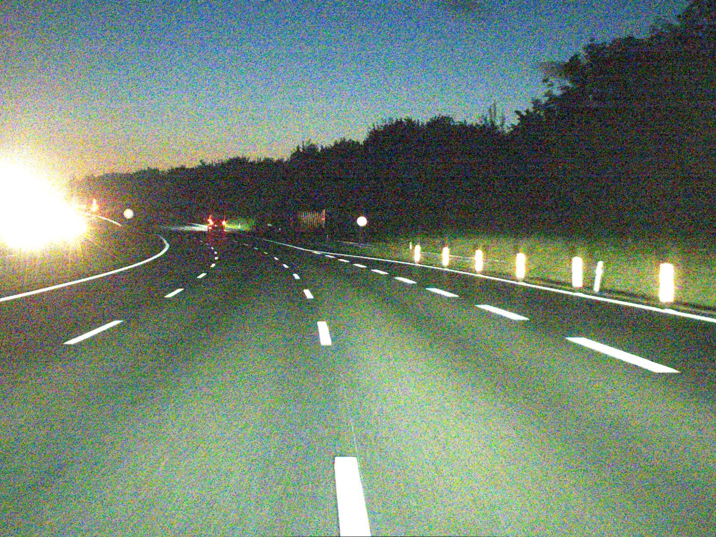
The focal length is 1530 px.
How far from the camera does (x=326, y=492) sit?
9429 millimetres

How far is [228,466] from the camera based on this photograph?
10517 millimetres

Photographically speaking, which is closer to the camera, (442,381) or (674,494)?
(674,494)

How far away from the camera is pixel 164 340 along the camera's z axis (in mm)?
22875

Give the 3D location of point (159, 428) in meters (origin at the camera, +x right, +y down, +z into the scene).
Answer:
(-1.61, 1.29, 12.47)

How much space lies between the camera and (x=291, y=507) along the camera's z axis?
8790mm

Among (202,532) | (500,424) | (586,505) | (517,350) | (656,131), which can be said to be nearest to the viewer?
(202,532)

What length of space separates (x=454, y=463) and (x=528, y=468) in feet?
1.69

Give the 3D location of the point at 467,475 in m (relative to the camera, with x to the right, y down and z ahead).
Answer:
(0.72, 1.35, 10.08)

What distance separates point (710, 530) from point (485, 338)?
16.0 m

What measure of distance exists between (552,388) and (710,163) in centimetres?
2975

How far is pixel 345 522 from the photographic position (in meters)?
8.47

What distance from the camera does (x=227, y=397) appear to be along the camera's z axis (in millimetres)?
15117

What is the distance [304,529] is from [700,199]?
43838 millimetres

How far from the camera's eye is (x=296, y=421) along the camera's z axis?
13159 millimetres

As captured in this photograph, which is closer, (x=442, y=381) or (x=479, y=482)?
(x=479, y=482)

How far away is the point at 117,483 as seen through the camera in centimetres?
960

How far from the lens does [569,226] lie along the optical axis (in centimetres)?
6968

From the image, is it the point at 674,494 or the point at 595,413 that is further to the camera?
the point at 595,413

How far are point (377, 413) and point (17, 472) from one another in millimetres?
4288

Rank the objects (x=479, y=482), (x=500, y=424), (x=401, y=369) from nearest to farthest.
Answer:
(x=479, y=482) < (x=500, y=424) < (x=401, y=369)

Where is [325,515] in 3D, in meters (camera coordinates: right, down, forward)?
(-0.18, 1.39, 8.69)

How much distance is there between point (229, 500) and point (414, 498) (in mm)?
1095
